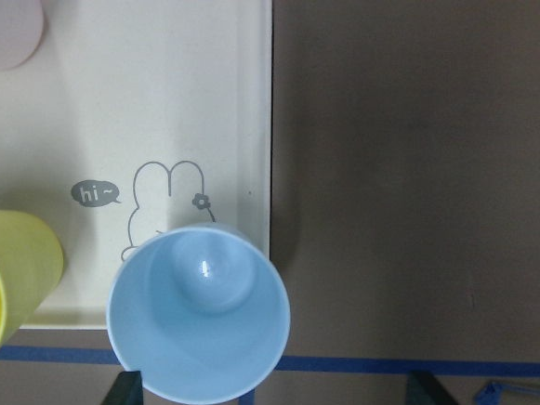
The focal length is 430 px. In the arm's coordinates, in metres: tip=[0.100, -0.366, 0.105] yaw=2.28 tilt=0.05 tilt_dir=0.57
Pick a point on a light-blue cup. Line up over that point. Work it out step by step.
Light-blue cup: pixel (198, 315)
Going straight down, the gripper lands at: (274, 351)
Error right in the image ≈ -0.040 m
Error up in the image ≈ -0.007 m, ignoring height (the point only appears above the landing spot because of the viewpoint)
Image right, in the arm's axes = (cos(yaw), sin(yaw)) = (cos(2.28), sin(2.28)) = (-0.651, 0.759)
Image up, in the arm's axes = (-sin(yaw), cos(yaw)) = (-0.759, -0.651)
Move = error right × image right + error up × image up = -0.040 × (-0.651, 0.759) + (-0.007) × (-0.759, -0.651) = (0.031, -0.026) m
Target = tip + move = (0.100, -0.366) + (0.031, -0.026) = (0.131, -0.392) m
Distance to move = √(0.031² + (-0.026)²) = 0.040 m
Lined up to begin with (within 0.02 m)? 0.040 ≥ 0.02, so no
